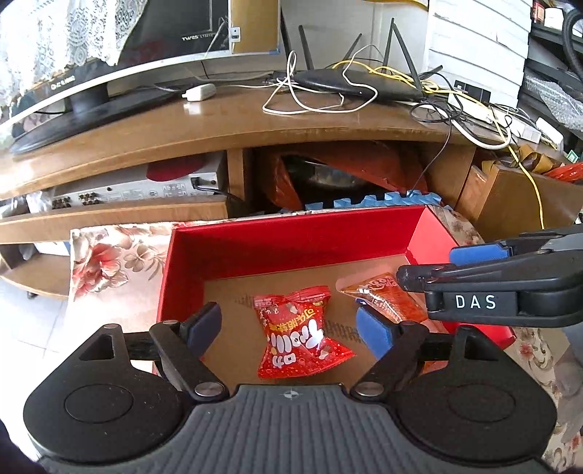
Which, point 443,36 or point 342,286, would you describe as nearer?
point 342,286

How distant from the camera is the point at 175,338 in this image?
0.08 meters

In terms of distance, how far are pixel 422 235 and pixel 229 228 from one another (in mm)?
222

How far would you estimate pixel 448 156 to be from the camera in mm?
463

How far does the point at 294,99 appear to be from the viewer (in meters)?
0.39

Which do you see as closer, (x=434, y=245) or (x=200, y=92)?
(x=434, y=245)

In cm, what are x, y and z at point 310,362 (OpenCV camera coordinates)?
(1.6, 9.5, 20.8)

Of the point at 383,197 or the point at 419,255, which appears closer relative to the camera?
the point at 419,255

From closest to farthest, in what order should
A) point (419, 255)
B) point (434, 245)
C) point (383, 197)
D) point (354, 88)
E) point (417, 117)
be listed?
point (434, 245)
point (419, 255)
point (417, 117)
point (354, 88)
point (383, 197)

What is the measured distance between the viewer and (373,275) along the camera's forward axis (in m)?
0.30

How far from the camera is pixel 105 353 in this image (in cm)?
7.6

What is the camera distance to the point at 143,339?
3.35 inches

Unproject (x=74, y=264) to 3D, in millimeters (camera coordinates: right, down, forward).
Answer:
(-315, 27, 304)

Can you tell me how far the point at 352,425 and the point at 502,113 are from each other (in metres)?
0.72

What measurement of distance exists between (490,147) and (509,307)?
1.191ft

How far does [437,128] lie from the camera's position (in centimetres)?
32.9

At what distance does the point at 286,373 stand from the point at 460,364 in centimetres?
16.2

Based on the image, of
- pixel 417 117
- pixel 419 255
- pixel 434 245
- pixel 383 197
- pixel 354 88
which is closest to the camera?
pixel 434 245

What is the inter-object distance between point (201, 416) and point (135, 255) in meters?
0.33

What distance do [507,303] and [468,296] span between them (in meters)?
0.02

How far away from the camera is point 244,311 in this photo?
0.27 metres

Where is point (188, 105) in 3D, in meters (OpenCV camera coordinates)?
(-0.174, -0.237, 0.393)

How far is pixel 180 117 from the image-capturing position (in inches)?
13.53
